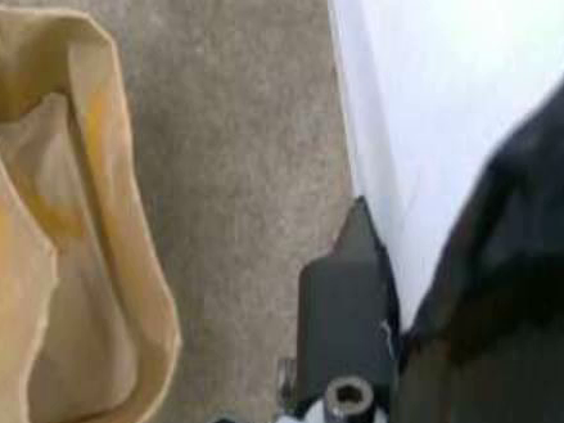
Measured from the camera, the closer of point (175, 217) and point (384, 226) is point (384, 226).
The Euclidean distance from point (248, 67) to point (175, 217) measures 9 cm.
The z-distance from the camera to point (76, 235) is 34 cm.
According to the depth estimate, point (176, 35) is 41 cm from the camera.
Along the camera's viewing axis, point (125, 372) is 33 cm out.
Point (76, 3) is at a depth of 39 cm.
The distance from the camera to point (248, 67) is 42 cm.
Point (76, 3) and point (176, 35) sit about 6 cm from each other.
